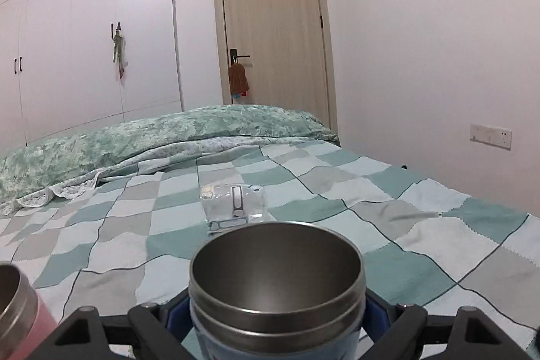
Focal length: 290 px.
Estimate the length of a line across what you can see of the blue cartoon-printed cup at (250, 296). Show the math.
True size: about 6.9 cm
Edge pixels: (189, 296), (365, 296)
Apparent size = 365 - 189 = 176 px
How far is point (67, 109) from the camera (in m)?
1.526
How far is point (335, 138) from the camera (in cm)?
101.2
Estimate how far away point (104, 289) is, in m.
0.280
